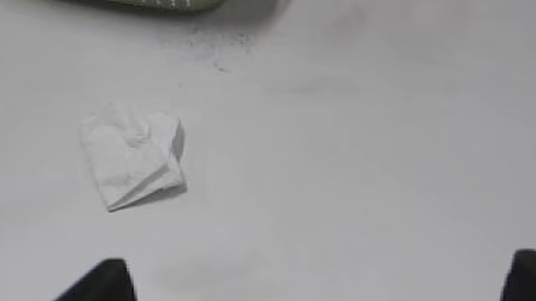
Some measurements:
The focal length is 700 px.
The width of the paper @ (130, 146) is 51 millimetres.
